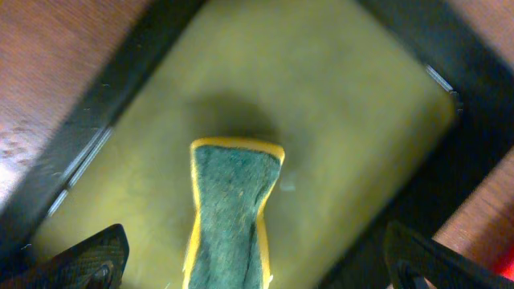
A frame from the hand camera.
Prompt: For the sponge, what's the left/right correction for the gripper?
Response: Left 1.1 cm

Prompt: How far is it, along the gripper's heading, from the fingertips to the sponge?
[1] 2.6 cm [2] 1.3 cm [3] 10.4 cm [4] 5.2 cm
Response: 4

